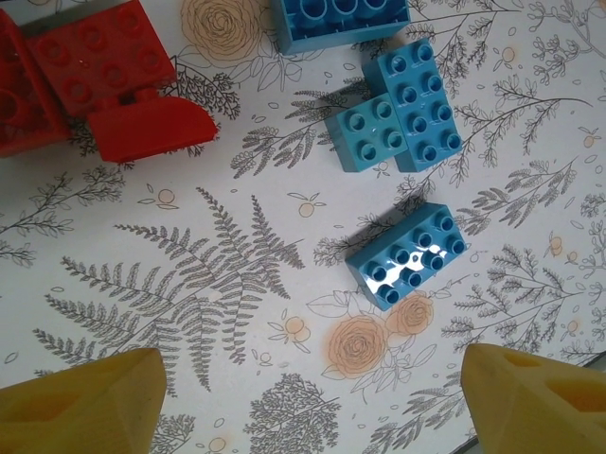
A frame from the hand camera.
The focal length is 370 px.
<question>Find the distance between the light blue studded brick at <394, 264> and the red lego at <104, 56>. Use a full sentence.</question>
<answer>The vector from the light blue studded brick at <394, 264> to the red lego at <104, 56> has a length of 0.169 m.</answer>
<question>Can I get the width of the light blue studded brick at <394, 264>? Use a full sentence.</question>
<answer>To fit around the light blue studded brick at <394, 264>, the fingers should spread 0.035 m.</answer>
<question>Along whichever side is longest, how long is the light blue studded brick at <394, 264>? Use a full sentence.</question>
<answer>Judging from the image, the light blue studded brick at <394, 264> is about 0.064 m long.</answer>
